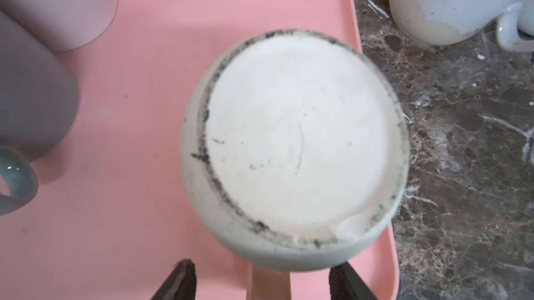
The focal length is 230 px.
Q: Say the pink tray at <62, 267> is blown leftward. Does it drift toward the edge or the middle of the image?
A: the edge
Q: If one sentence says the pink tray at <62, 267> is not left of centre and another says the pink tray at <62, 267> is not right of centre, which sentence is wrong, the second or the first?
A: the first
